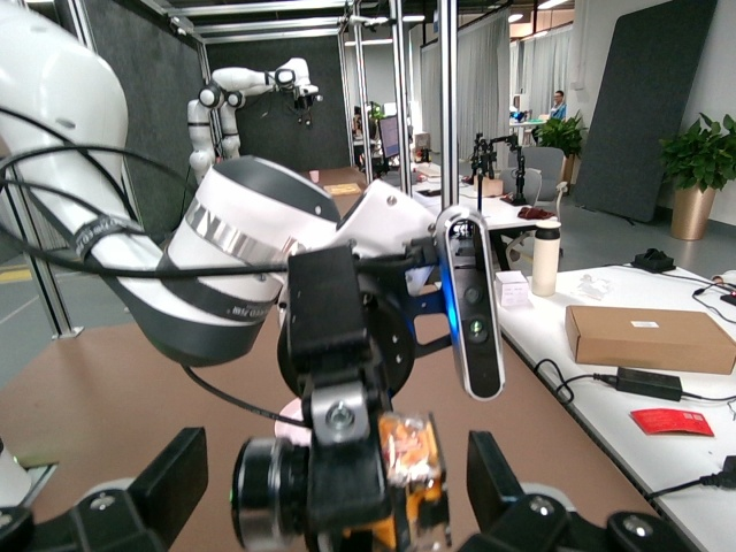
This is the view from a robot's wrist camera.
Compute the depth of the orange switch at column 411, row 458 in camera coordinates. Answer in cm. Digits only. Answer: 19.6
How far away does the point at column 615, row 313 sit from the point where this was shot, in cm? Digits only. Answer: 103.8
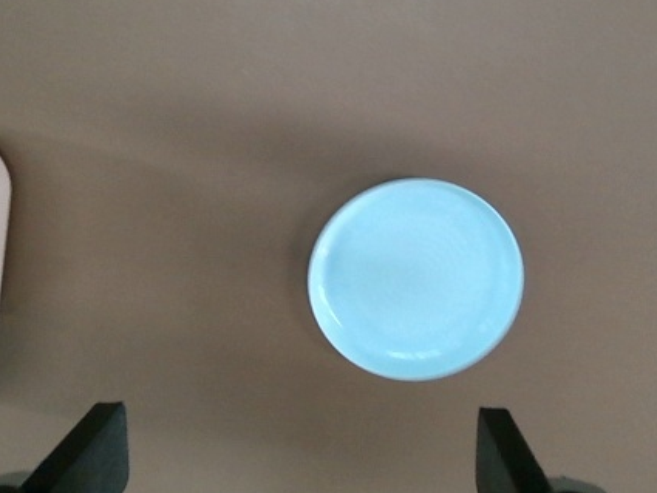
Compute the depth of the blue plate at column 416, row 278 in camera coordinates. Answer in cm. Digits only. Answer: 53.1
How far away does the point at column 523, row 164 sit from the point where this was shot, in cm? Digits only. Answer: 50.0
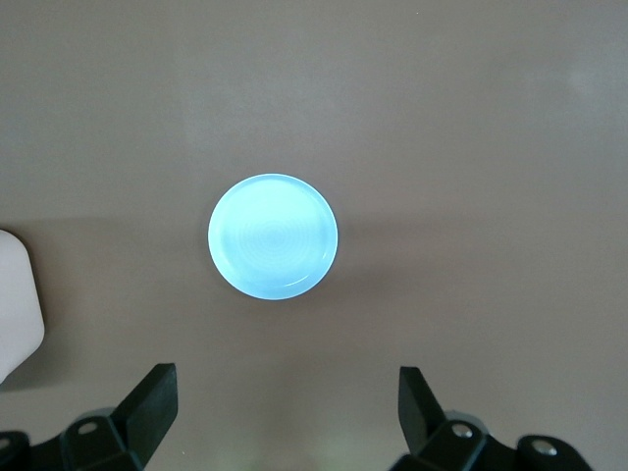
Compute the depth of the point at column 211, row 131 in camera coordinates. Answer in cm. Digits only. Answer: 52.6
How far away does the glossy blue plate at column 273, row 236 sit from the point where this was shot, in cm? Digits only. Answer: 55.7
